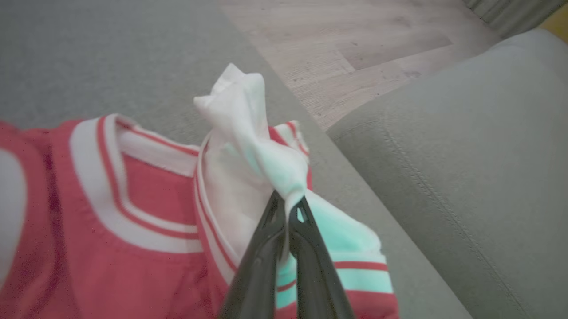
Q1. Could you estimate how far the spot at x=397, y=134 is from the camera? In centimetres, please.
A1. 30.3 cm

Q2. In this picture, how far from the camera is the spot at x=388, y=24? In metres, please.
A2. 1.262 m

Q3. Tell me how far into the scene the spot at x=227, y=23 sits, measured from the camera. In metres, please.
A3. 0.228 m

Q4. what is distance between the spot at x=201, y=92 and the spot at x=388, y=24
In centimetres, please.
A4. 153.8 cm

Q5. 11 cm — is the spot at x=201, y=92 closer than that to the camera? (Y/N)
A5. N

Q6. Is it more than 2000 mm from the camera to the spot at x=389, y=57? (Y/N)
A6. N

